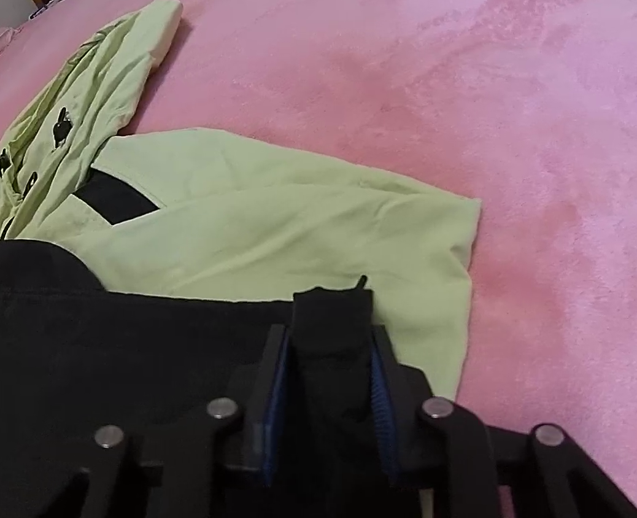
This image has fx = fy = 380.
pixel of the pink plush bed cover: (540, 73)
